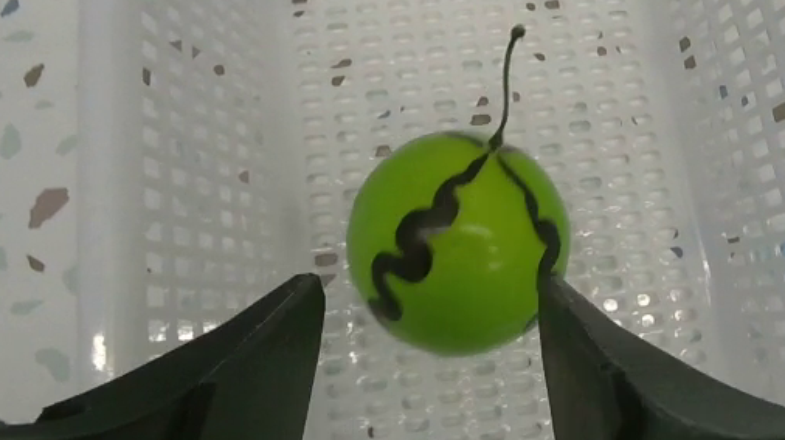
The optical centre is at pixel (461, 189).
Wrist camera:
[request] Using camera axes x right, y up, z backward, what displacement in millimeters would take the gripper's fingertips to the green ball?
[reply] (7, 8, -34)
